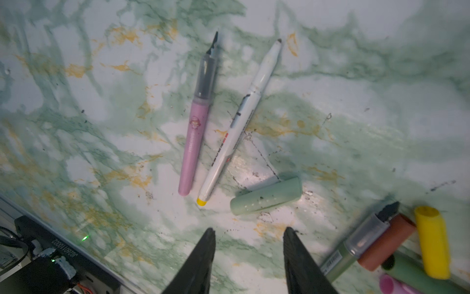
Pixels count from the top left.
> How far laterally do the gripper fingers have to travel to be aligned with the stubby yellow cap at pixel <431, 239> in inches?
Maybe 4.3 inches right.
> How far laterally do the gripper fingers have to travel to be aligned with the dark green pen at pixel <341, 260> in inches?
Maybe 2.7 inches right.
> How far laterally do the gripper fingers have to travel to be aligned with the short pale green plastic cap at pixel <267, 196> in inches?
Maybe 0.6 inches right.
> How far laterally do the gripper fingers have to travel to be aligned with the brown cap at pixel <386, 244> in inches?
Maybe 3.6 inches right.
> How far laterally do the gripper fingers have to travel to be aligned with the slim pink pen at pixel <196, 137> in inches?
Maybe 1.5 inches left.
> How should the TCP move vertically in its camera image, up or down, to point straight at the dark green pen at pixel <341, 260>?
In the picture, down.
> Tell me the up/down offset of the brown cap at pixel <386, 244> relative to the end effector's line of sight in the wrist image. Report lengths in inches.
Looks like 0.6 inches down.
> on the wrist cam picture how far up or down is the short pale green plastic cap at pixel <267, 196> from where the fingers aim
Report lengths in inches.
Shift 0.1 inches up to line up.
